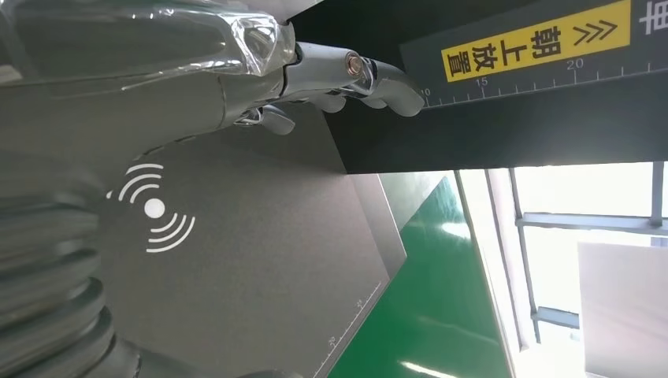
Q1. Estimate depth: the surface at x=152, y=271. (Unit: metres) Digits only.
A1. 0.203

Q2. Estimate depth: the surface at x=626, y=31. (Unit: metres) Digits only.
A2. 0.164

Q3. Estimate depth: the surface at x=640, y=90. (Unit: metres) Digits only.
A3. 0.172

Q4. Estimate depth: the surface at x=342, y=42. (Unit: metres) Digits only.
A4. 0.260

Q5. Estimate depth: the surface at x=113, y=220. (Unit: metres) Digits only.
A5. 0.188

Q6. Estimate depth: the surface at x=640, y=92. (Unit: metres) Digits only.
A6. 0.172

